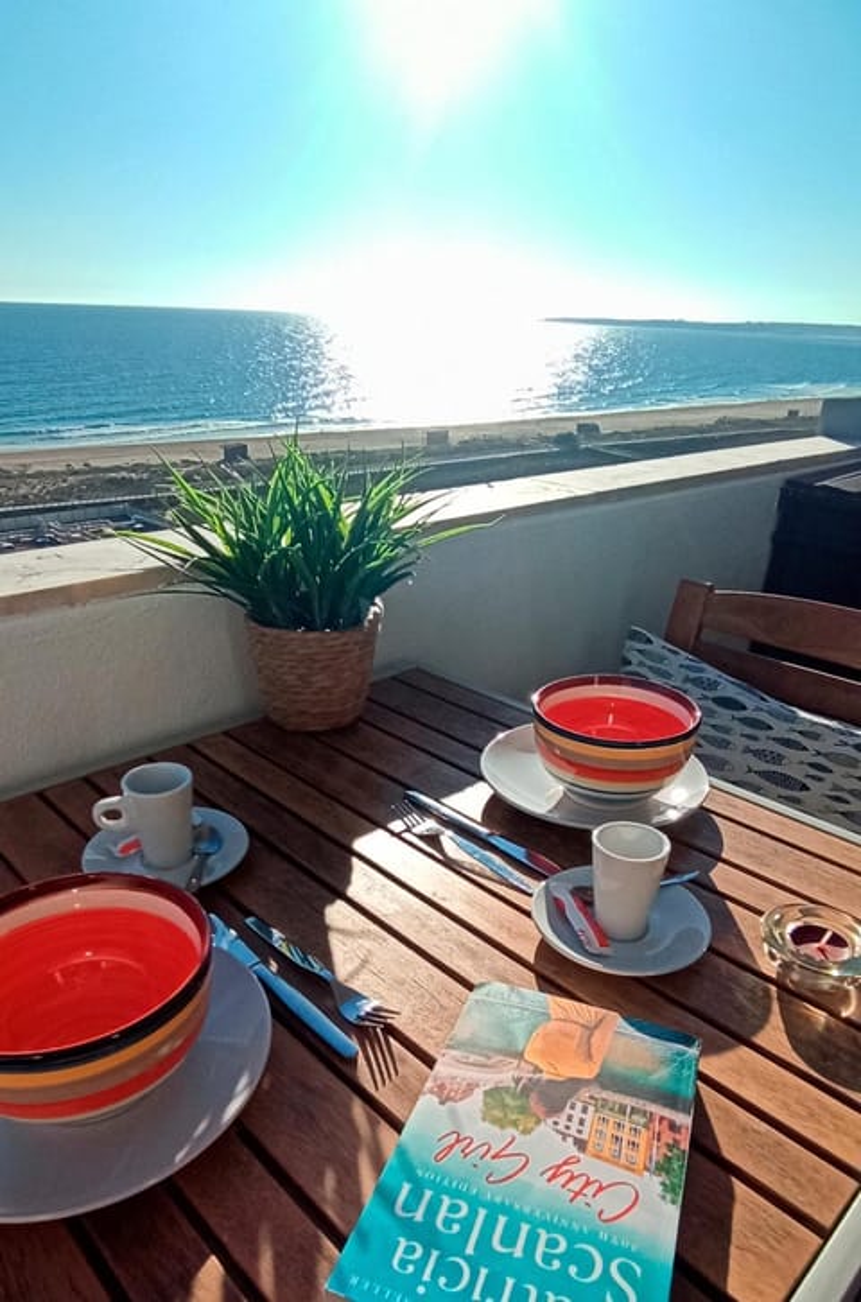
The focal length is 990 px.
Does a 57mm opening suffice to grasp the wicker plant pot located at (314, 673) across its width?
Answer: No
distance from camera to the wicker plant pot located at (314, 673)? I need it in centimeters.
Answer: 112.1cm
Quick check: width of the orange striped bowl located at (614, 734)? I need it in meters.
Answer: 0.162m
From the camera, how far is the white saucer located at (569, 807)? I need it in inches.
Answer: 38.6in
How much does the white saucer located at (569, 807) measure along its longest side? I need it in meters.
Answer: 0.226m
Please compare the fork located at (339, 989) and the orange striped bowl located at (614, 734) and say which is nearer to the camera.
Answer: The fork
